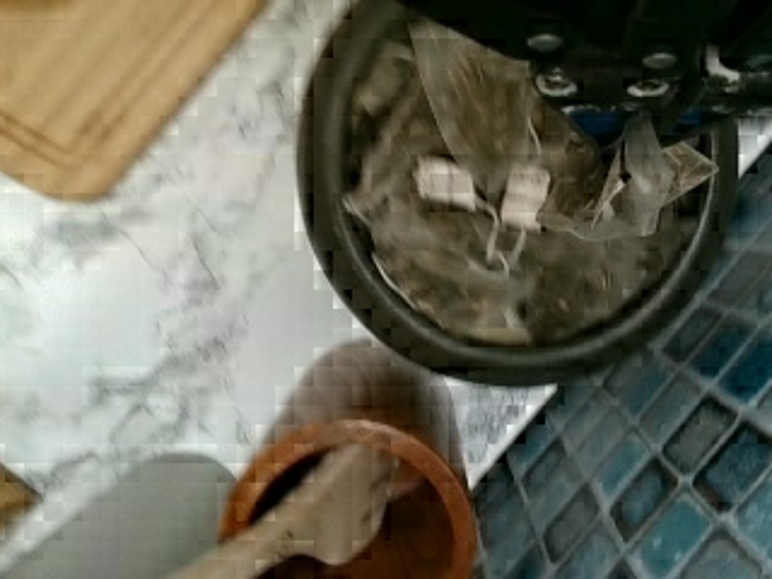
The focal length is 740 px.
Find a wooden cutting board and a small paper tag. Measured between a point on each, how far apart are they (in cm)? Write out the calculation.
Wooden cutting board: at (85, 66), depth ≈ 35.5 cm
Small paper tag: at (529, 182), depth ≈ 24.6 cm
Offset across the image ≈ 21.6 cm
Depth offset = 35.5 - 24.6 = 10.9 cm
Total distance = √(offset across the image² + depth offset²) = √(21.6² + 10.9²) = 24.2 cm
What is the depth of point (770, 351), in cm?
28.8
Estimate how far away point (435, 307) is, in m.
0.26
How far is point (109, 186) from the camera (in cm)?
36.8
